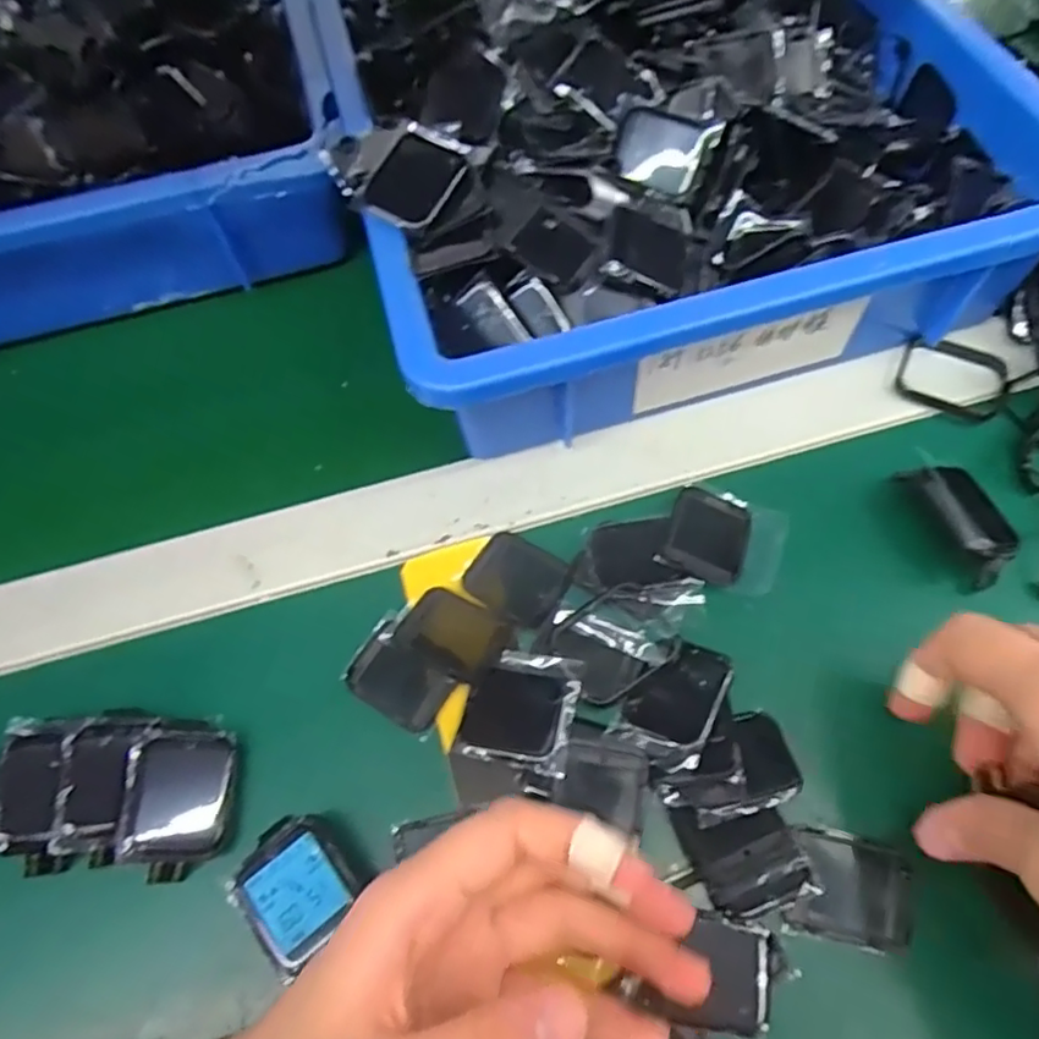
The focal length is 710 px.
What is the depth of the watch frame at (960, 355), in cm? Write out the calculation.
Opposite edges: (900, 358), (1008, 395)
Real span ≈ 5.1 cm
Span in pixels = √((1008 − 900)² + (395 − 358)²) = 114 px
Distance = focal length × real span / span in pixels = 710 × 5.1 / 114 = 31.8 cm
